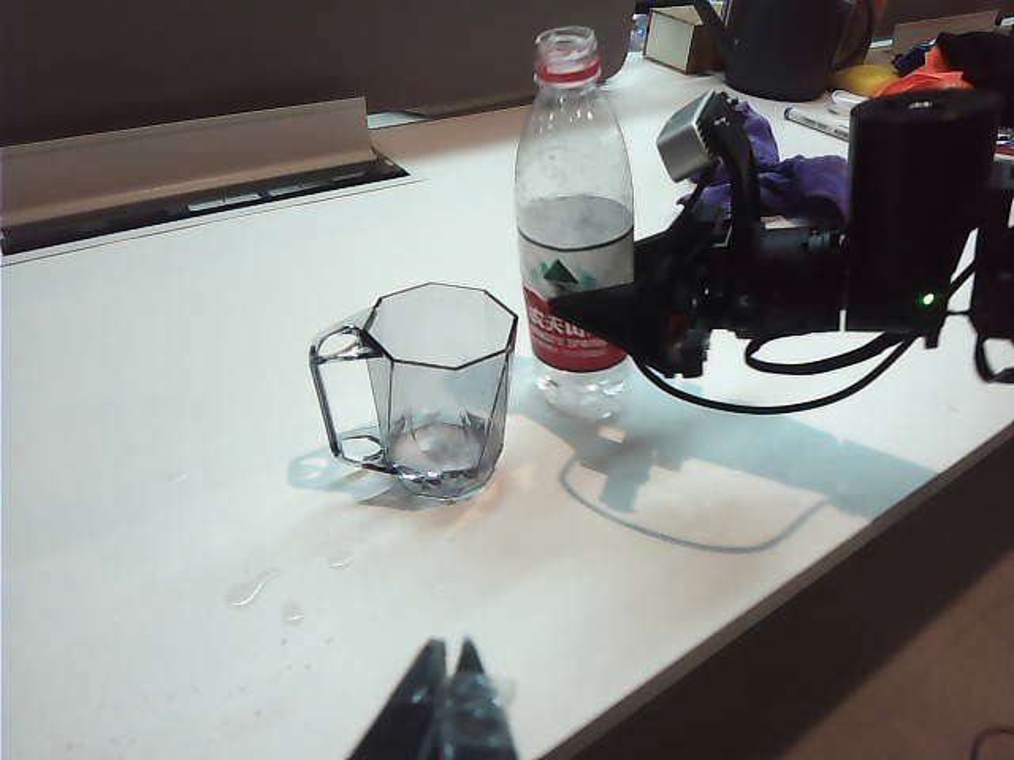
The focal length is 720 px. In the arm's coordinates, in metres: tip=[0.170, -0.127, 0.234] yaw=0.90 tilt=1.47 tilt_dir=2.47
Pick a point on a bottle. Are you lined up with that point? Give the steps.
Bottle: pixel (574, 238)
Going straight down, the gripper lands: below the image
Offset right in the image ≈ 0.036 m
Offset up in the image ≈ 0.298 m
Image right, in the arm's axes = (cos(yaw), sin(yaw)) = (cos(0.90), sin(0.90)) = (0.622, 0.783)
Image up, in the arm's axes = (-sin(yaw), cos(yaw)) = (-0.783, 0.622)
Move = offset right * image right + offset up * image up = 0.036 * (0.622, 0.783) + 0.298 * (-0.783, 0.622) = (-0.211, 0.214) m
New position = tip + move = (0.170, -0.127) + (-0.211, 0.214) = (-0.041, 0.087) m
Length of the move = sqrt((-0.211)^2 + 0.214^2) = 0.301 m
Lined up (within 0.02 m)? 0.301 >= 0.02, so no
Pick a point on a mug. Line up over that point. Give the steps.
Mug: pixel (436, 382)
Going straight down, the gripper lands: below the image
Offset right in the image ≈ -0.031 m
Offset up in the image ≈ 0.228 m
Image right, in the arm's axes = (cos(yaw), sin(yaw)) = (cos(0.90), sin(0.90)) = (0.622, 0.783)
Image up, in the arm's axes = (-sin(yaw), cos(yaw)) = (-0.783, 0.622)
Move = offset right * image right + offset up * image up = -0.031 * (0.622, 0.783) + 0.228 * (-0.783, 0.622) = (-0.198, 0.118) m
New position = tip + move = (0.170, -0.127) + (-0.198, 0.118) = (-0.028, -0.009) m
Length of the move = sqrt((-0.198)^2 + 0.118^2) = 0.230 m
Lined up to begin with (within 0.02 m)? 0.230 >= 0.02, so no
